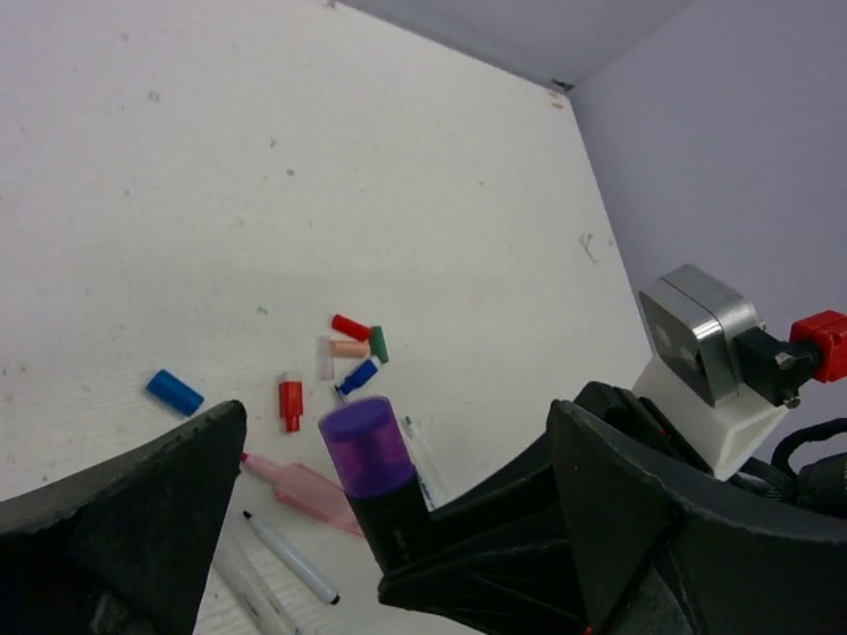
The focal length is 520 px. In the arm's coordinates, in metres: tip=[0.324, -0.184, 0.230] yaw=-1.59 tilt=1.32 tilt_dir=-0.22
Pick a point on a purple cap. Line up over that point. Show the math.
Purple cap: at (363, 439)
Spot straight below the gripper: (337, 427)
Error right in the picture ≈ 0.009 m
Error up in the picture ≈ -0.004 m
Picture right, in the arm's axes = (cos(yaw), sin(yaw)) = (cos(-1.59), sin(-1.59)) = (-0.019, -1.000)
Picture up, in the arm's axes = (-sin(yaw), cos(yaw)) = (1.000, -0.019)
Move = error right * picture right + error up * picture up = 0.009 * (-0.019, -1.000) + (-0.004) * (1.000, -0.019) = (-0.004, -0.009) m
Goal = tip + move = (0.324, -0.184) + (-0.004, -0.009) = (0.320, -0.193) m
Distance to move = sqrt((-0.004)^2 + (-0.009)^2) = 0.010 m
Lined up before moving (within 0.02 m)? 0.010 < 0.02, so yes
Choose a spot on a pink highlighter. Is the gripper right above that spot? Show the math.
Pink highlighter: at (301, 488)
Spot straight below the gripper: (337, 427)
Error right in the picture ≈ 0.070 m, ignoring height (the point only appears left of the landing spot because of the viewpoint)
Error up in the picture ≈ -0.004 m
Picture right, in the arm's axes = (cos(yaw), sin(yaw)) = (cos(-1.59), sin(-1.59)) = (-0.019, -1.000)
Picture up, in the arm's axes = (-sin(yaw), cos(yaw)) = (1.000, -0.019)
Move = error right * picture right + error up * picture up = 0.070 * (-0.019, -1.000) + (-0.004) * (1.000, -0.019) = (-0.005, -0.070) m
Goal = tip + move = (0.324, -0.184) + (-0.005, -0.070) = (0.319, -0.254) m
Distance to move = sqrt((-0.005)^2 + (-0.070)^2) = 0.070 m
Lined up (within 0.02 m)? 0.070 >= 0.02, so no
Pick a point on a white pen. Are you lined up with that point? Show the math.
White pen: at (281, 548)
Spot straight below the gripper: (337, 427)
Error right in the picture ≈ 0.066 m, ignoring height (the point only appears left of the landing spot because of the viewpoint)
Error up in the picture ≈ -0.040 m
Picture right, in the arm's axes = (cos(yaw), sin(yaw)) = (cos(-1.59), sin(-1.59)) = (-0.019, -1.000)
Picture up, in the arm's axes = (-sin(yaw), cos(yaw)) = (1.000, -0.019)
Move = error right * picture right + error up * picture up = 0.066 * (-0.019, -1.000) + (-0.040) * (1.000, -0.019) = (-0.041, -0.065) m
Goal = tip + move = (0.324, -0.184) + (-0.041, -0.065) = (0.283, -0.249) m
Distance to move = sqrt((-0.041)^2 + (-0.065)^2) = 0.077 m
Lined up (within 0.02 m)? 0.077 >= 0.02, so no
